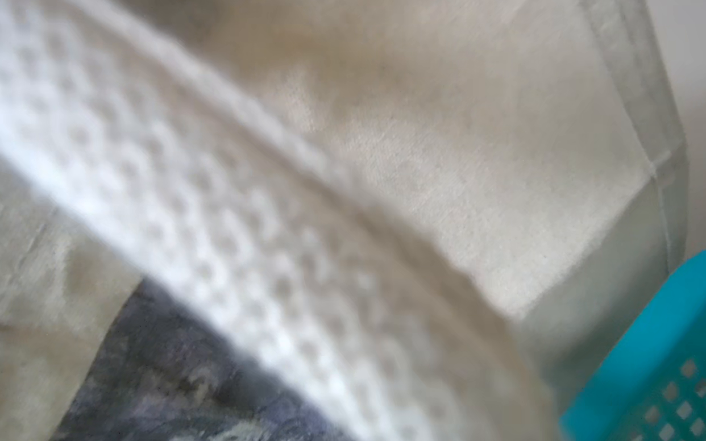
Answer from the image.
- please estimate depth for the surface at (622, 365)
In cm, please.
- 14.4cm
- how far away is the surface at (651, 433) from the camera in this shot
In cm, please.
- 14.4cm
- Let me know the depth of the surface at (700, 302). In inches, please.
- 5.6in
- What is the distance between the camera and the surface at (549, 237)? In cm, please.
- 14.2cm
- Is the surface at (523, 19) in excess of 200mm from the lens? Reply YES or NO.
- NO
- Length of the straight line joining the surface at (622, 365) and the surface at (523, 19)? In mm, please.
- 120mm
